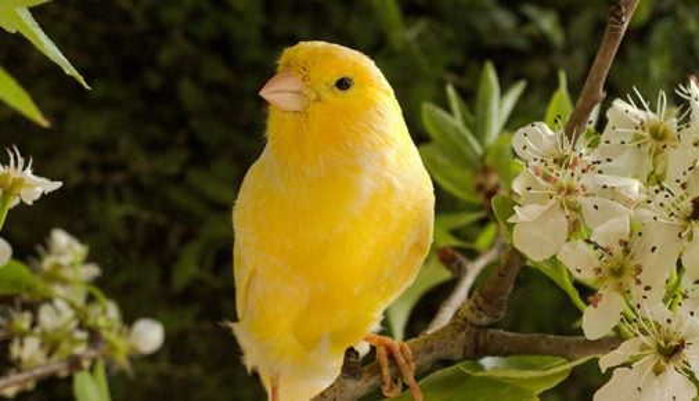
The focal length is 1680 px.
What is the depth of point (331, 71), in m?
0.329
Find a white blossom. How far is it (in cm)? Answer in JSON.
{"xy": [561, 192], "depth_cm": 31.5}
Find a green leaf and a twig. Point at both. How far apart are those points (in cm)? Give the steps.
Green leaf: pixel (487, 105), depth ≈ 49.4 cm
Twig: pixel (463, 281), depth ≈ 40.8 cm
Offset across the image ≈ 4.9 cm
Depth offset = 49.4 - 40.8 = 8.6 cm
Total distance = √(offset across the image² + depth offset²) = √(4.9² + 8.6²) = 9.9 cm
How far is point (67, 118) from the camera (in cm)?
64.3
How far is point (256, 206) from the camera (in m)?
0.333
